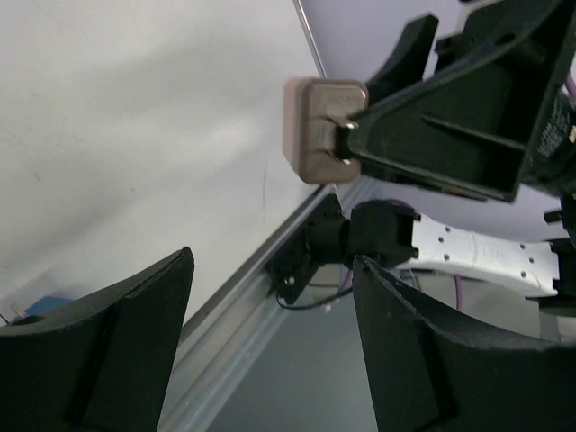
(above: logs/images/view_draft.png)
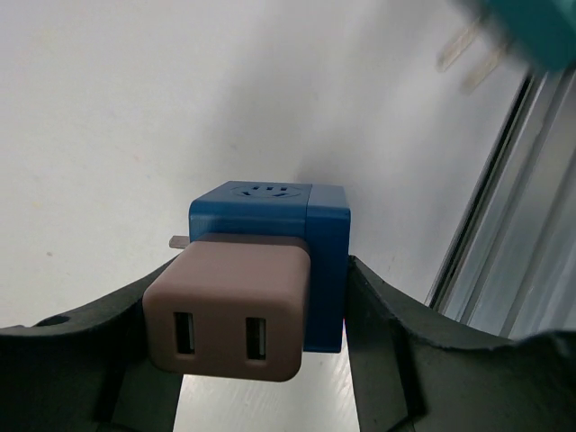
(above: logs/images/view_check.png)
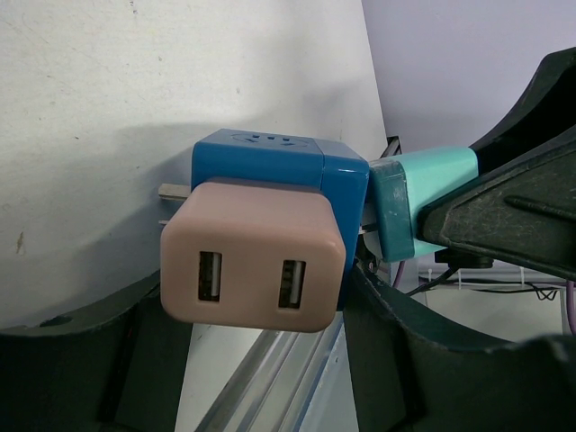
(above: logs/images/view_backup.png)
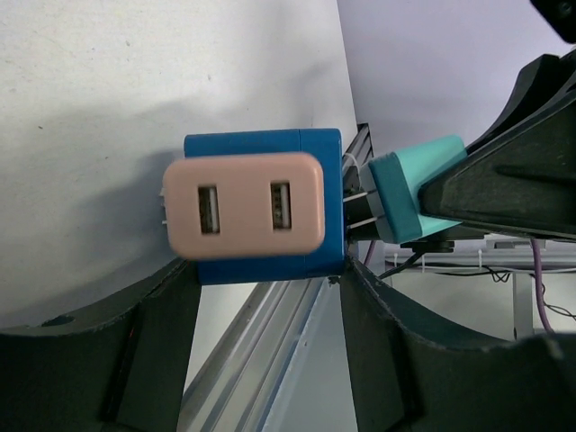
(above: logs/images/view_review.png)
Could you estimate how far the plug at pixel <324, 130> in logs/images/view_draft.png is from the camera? 135 mm
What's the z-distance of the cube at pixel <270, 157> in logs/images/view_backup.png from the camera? 113 mm
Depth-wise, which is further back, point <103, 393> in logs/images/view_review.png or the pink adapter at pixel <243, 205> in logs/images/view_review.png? The pink adapter at pixel <243, 205> in logs/images/view_review.png
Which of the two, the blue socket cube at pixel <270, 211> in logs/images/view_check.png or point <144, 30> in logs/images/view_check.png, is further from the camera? Point <144, 30> in logs/images/view_check.png
